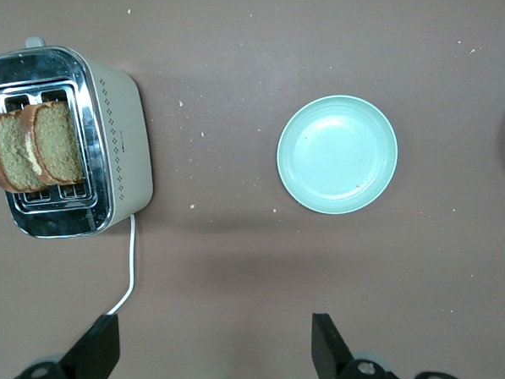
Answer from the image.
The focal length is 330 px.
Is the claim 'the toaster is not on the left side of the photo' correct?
no
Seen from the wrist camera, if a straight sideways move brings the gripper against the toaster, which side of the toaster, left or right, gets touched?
right
